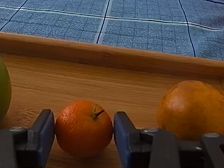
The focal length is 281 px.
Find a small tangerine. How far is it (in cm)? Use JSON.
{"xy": [84, 129], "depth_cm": 13.4}
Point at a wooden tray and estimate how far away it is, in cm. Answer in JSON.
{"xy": [72, 46], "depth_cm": 25.3}
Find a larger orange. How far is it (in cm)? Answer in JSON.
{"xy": [196, 110], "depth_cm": 15.2}
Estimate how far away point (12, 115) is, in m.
0.196
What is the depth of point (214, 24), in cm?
36.6
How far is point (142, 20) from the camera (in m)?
0.358
